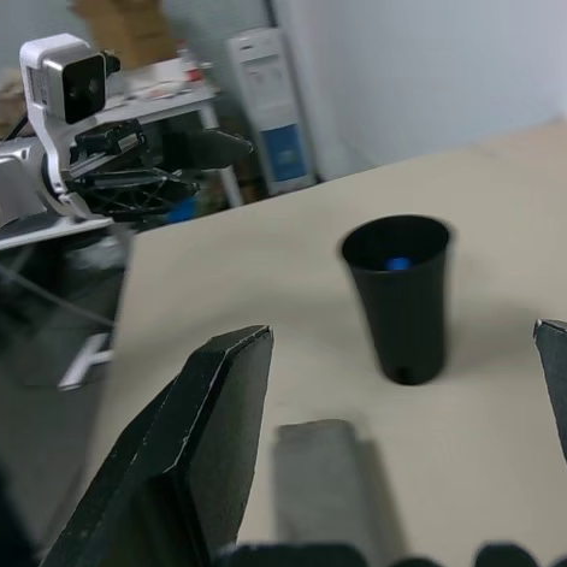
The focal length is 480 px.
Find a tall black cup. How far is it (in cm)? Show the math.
Position in the image: (394, 255)
Opposite edges: (389, 378), (397, 216)
Span in the image = √((397 - 389)² + (378 - 216)²) = 162 px
Actual span ≈ 12.3 cm
Distance from the camera = focal length × actual span / span in the image = 480 × 12.3 / 162 = 36.4 cm
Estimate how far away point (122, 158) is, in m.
0.345
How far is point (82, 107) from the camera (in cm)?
33.2
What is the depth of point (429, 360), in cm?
34.8
